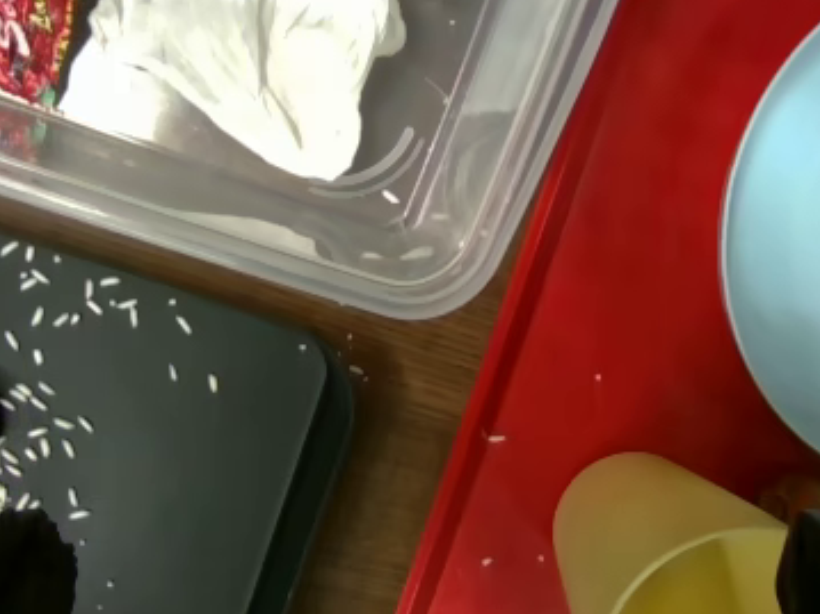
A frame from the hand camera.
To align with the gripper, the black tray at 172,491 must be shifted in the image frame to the right.
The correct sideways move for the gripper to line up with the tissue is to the left.
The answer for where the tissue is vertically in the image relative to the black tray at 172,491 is up.
